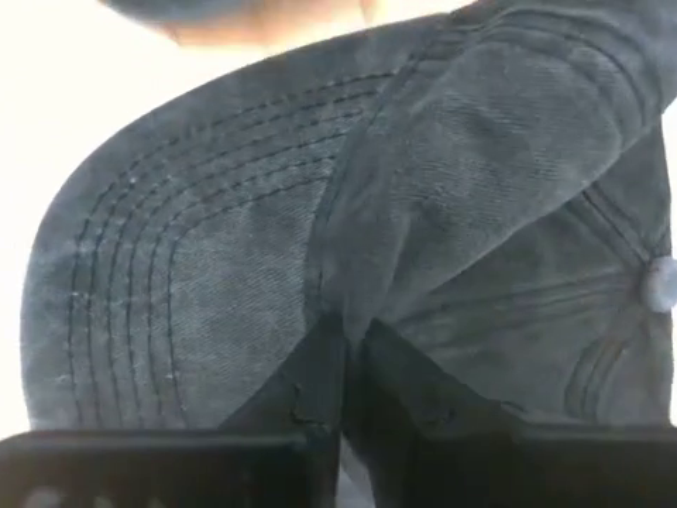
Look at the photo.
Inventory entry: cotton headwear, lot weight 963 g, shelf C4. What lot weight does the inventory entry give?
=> The entry gives a lot weight of 963 g.
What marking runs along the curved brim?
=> Rows of curved parallel stitching
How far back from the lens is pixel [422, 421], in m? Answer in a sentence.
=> The camera is 0.063 m from pixel [422, 421].
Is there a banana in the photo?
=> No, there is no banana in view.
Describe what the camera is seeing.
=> A faded dark grey fabric cap fills most of the view, lying on a bright white surface with its brim to the left. Dark gripper fingers reach in from the bottom edge over the cap. Something blurry with tan and bluish-grey tones shows at the top edge.
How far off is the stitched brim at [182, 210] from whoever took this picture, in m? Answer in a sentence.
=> It's roughly 0.109 m from the lens.
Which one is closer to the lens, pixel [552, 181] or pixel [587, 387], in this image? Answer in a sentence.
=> That's pixel [552, 181].
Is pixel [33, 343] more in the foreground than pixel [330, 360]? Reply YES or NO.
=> NO
